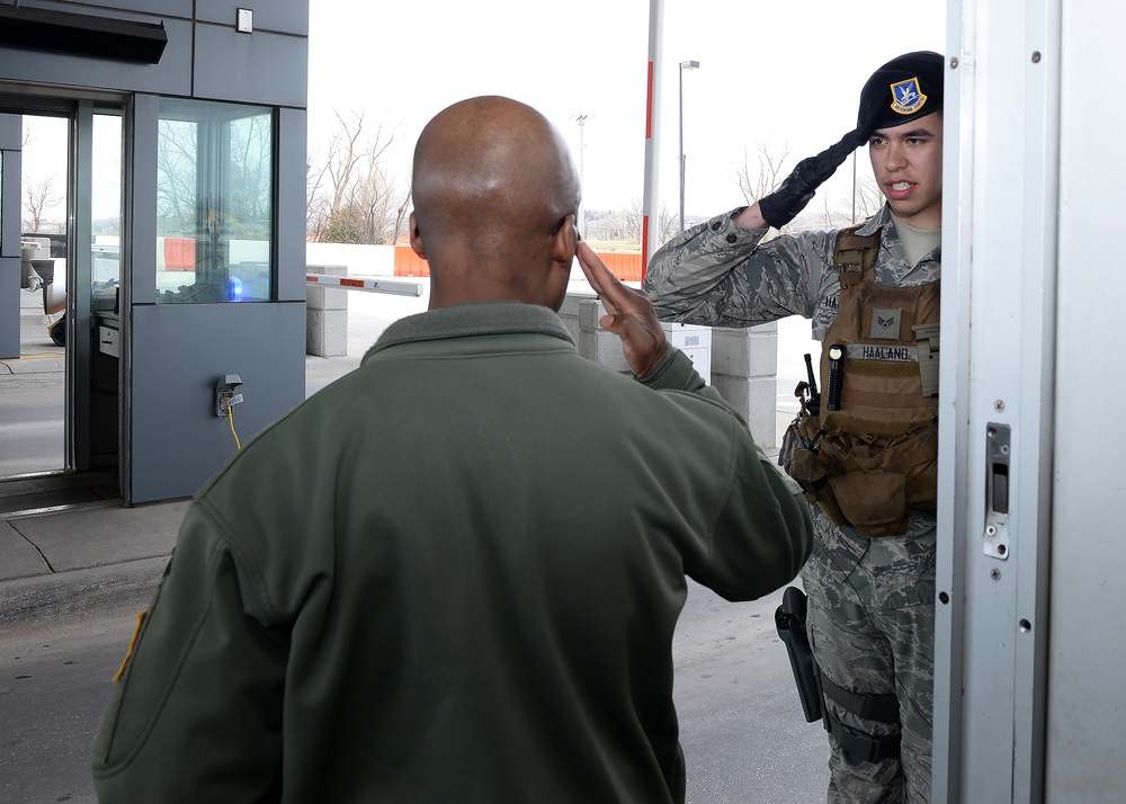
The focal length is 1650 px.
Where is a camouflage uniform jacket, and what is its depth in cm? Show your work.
Location: (775, 292)
Opposite edges: (717, 217), (934, 528)
Span in the image = sqrt((934 - 717)^2 + (528 - 217)^2) = 379 px
True span ≈ 70.0 cm
Distance from the camera = focal length * true span / span in the image = 1650 * 70.0 / 379 = 304.7 cm
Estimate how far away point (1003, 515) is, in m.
2.09
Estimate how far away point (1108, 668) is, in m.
2.00
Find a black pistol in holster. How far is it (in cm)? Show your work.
Location: (800, 650)
Opposite edges: (787, 587), (814, 722)
Span in the image = sqrt((814 - 787)^2 + (722 - 587)^2) = 138 px
True span ≈ 24.7 cm
Distance from the camera = focal length * true span / span in the image = 1650 * 24.7 / 138 = 295.3 cm
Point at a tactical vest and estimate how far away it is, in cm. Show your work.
Location: (874, 401)
Opposite edges: (865, 534), (878, 237)
Span in the image = sqrt((878 - 865)^2 + (534 - 237)^2) = 297 px
True span ≈ 50.7 cm
Distance from the camera = focal length * true span / span in the image = 1650 * 50.7 / 297 = 281.7 cm
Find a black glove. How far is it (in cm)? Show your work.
Location: (807, 180)
Opposite edges: (763, 220), (860, 131)
Span in the image = sqrt((860 - 763)^2 + (220 - 131)^2) = 132 px
True span ≈ 23.6 cm
Distance from the camera = focal length * true span / span in the image = 1650 * 23.6 / 132 = 295.0 cm
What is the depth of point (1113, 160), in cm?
197.2
